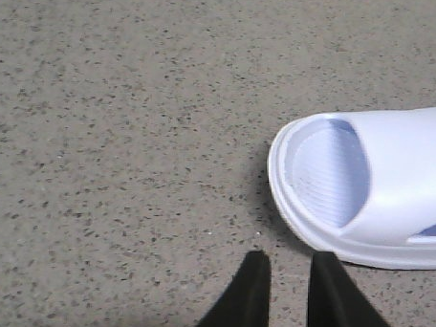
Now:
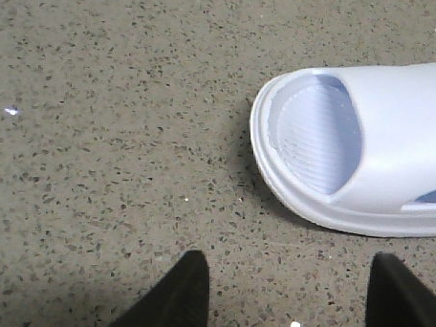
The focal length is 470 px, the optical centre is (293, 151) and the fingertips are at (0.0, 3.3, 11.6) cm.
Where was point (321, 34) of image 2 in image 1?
[334, 83]
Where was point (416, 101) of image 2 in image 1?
[419, 142]
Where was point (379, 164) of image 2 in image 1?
[385, 200]
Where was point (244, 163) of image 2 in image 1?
[262, 200]
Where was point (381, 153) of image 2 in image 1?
[387, 189]
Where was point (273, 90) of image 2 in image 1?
[289, 133]
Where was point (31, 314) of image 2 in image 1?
out of view
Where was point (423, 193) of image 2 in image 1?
[427, 226]
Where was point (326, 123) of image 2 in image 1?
[337, 163]
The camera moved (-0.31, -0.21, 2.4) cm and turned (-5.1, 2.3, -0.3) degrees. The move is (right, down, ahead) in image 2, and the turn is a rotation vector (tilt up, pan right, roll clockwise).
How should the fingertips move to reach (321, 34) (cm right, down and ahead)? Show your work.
Match in image 1: (334, 83)
Lens distortion: small
Corrected for the turn = (334, 83) rotated by (5.1, -2.3, 0.3) degrees = (316, 40)
Shift in y = 40 − 34 = 6 px, too small to triangulate
Depth ≈ 31.8 cm
Right of the camera = (x − centre x) × depth / focal length = (321 − 293) × 31.8 / 470 = 1.9 cm
Down from the camera = (y − centre y) × depth / focal length = (34 − 151) × 31.8 / 470 = -7.9 cm
From the fingertips = (right, down, depth) − fingertips = (1.9, -7.9, 31.8) − (0.0, 3.3, 11.6) = (1.9, -11.2, 20.2) cm
Is that point where the fingertips would close? no
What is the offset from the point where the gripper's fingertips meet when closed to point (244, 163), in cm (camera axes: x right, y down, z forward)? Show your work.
Match in image 1: (262, 200)
Lens distortion: small
Corrected for the turn = (262, 200) rotated by (5.1, -2.3, 0.3) degrees = (243, 158)
Shift in y = 158 − 163 = -5 px, too small to triangulate
Depth ≈ 24.1 cm
Right of the camera = (x − centre x) × depth / focal length = (244 − 293) × 24.1 / 470 = -2.5 cm
Down from the camera = (y − centre y) × depth / focal length = (163 − 151) × 24.1 / 470 = 0.6 cm
From the fingertips = (right, down, depth) − fingertips = (-2.5, 0.6, 24.1) − (0.0, 3.3, 11.6) = (-2.5, -2.7, 12.5) cm
Is that point where the fingertips would close? no
